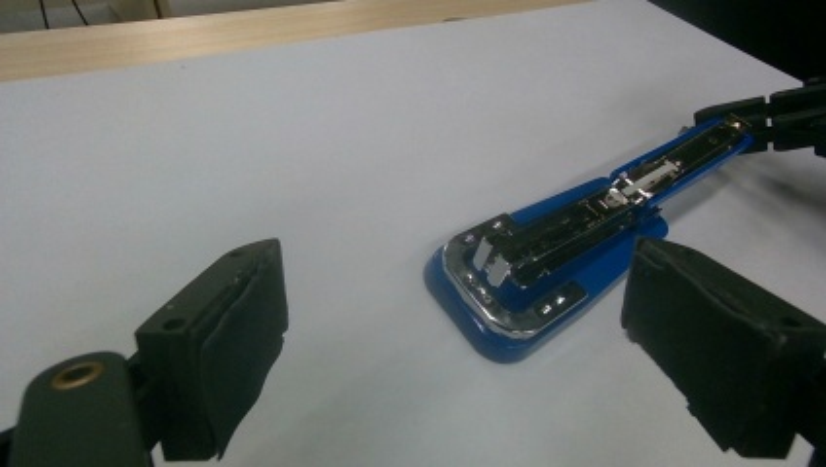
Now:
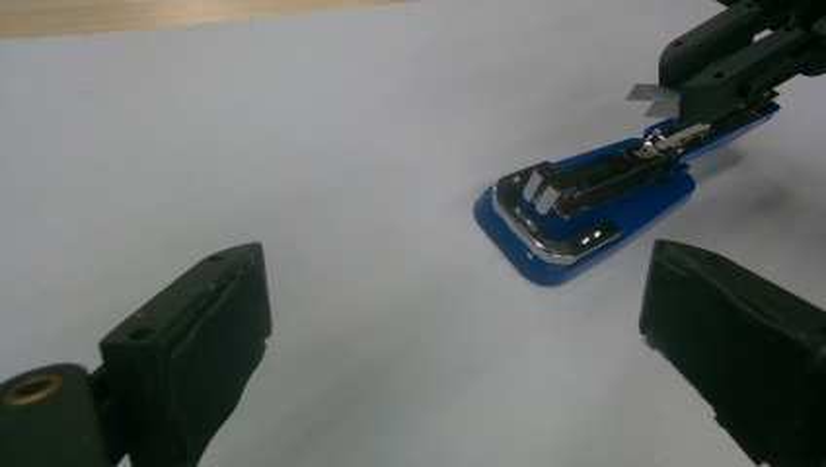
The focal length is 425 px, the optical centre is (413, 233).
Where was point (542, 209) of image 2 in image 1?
[494, 280]
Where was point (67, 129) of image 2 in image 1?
out of view
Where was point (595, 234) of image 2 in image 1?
[557, 300]
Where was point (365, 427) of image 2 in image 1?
out of view
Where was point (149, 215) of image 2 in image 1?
[40, 304]
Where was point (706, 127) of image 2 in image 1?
[676, 166]
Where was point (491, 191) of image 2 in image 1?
[442, 252]
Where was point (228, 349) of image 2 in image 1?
on the gripper
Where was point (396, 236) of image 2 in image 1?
[334, 312]
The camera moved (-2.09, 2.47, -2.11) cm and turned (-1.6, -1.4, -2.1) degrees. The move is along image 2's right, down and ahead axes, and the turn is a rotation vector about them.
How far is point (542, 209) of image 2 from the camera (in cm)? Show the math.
In image 1: (494, 280)
Lens distortion: small
Corrected for the turn = (494, 280) rotated by (1.6, 1.4, 2.1) degrees = (503, 271)
Parallax in y = 271 - 209 = 62 px
Pixels from centre = 271 - 233 = 38 px
Depth = (focal length * move down - pixels from centre * move ahead) / parallax = (425 * 2.47 - 38 * (-2.11)) / 62 = (1049.75 - (-80.18)) / 62 = 1129.93 / 62 = 18.2 cm
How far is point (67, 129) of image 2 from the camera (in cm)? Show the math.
In image 1: out of view, so can't triangulate
Depth ≈ 20.1 cm
